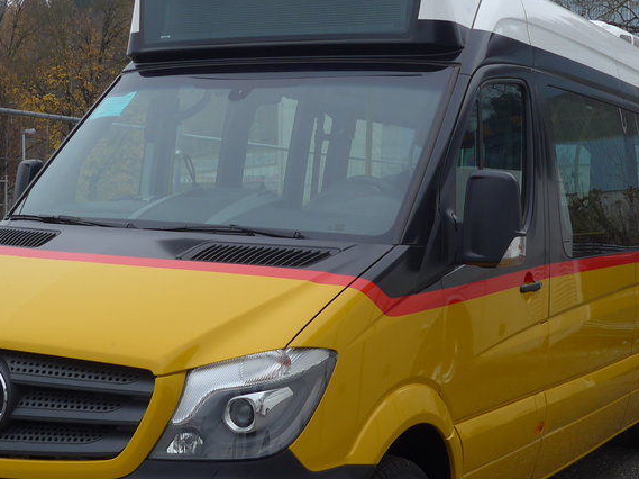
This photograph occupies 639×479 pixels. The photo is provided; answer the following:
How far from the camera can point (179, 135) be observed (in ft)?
15.5

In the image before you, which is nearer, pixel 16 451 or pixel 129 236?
pixel 16 451

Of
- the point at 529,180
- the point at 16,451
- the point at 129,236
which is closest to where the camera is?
the point at 16,451

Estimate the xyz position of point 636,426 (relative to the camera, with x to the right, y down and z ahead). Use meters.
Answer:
(2.20, 1.30, 7.86)

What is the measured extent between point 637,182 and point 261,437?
4.10m

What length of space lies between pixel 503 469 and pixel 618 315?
1758 millimetres

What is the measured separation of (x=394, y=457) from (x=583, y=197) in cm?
228

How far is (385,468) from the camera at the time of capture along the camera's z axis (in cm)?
392

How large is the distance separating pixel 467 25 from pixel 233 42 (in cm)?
102

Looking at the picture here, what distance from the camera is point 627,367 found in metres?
6.56

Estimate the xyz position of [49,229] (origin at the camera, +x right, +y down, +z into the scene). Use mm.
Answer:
(-1098, -39, 4460)

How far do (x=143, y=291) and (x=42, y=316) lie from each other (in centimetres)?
35

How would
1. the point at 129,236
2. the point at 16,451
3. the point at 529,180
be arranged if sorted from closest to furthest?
the point at 16,451 → the point at 129,236 → the point at 529,180

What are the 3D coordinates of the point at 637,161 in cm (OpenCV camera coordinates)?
(193, -48, 688)

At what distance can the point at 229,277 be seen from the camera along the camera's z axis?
3.76 metres

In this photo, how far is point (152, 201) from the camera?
4550mm

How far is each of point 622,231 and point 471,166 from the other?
2.19m

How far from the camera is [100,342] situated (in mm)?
3515

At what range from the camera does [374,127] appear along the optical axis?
14.4 feet

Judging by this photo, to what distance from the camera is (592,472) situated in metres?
7.41

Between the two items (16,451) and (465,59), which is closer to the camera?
(16,451)

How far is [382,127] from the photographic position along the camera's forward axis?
14.3ft
